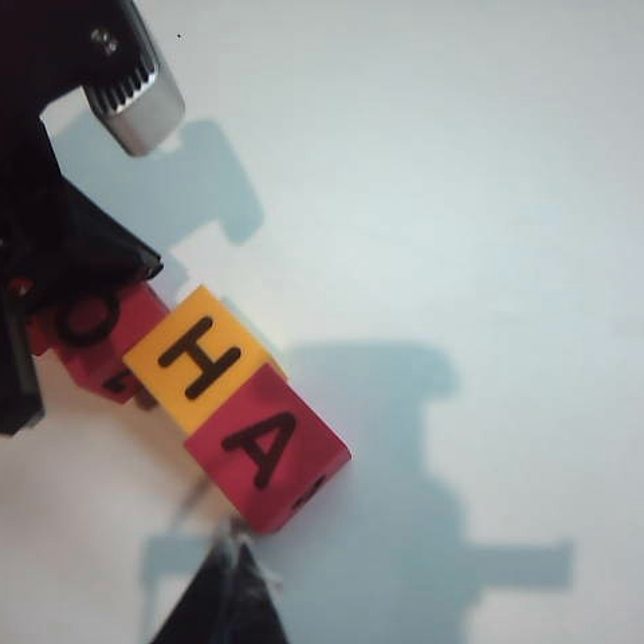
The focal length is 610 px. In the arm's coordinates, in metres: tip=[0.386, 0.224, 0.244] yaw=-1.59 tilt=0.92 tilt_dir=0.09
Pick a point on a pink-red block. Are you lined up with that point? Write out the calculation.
Pink-red block: pixel (270, 452)
Going straight down, the gripper lands at: (334, 554)
Offset right in the image ≈ -0.024 m
Offset up in the image ≈ 0.039 m
Image right, in the arm's axes = (cos(yaw), sin(yaw)) = (cos(-1.59), sin(-1.59)) = (-0.019, -1.000)
Image up, in the arm's axes = (-sin(yaw), cos(yaw)) = (1.000, -0.019)
Move = offset right · image right + offset up · image up = -0.024 · (-0.019, -1.000) + 0.039 · (1.000, -0.019) = (0.039, 0.023) m
Target = tip + move = (0.386, 0.224) + (0.039, 0.023) = (0.425, 0.247) m
Distance to move = √(0.039² + 0.023²) = 0.045 m
Lined up (within 0.02 m)? 0.045 ≥ 0.02, so no
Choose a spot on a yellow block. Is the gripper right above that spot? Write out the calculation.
Yellow block: pixel (197, 356)
Going straight down, the gripper lands at: (334, 554)
Offset right in the image ≈ -0.058 m
Offset up in the image ≈ 0.081 m
Image right, in the arm's axes = (cos(yaw), sin(yaw)) = (cos(-1.59), sin(-1.59)) = (-0.019, -1.000)
Image up, in the arm's axes = (-sin(yaw), cos(yaw)) = (1.000, -0.019)
Move = offset right · image right + offset up · image up = -0.058 · (-0.019, -1.000) + 0.081 · (1.000, -0.019) = (0.082, 0.056) m
Target = tip + move = (0.386, 0.224) + (0.082, 0.056) = (0.468, 0.280) m
Distance to move = √(0.082² + 0.056²) = 0.099 m
Lined up (within 0.02 m)? 0.099 ≥ 0.02, so no
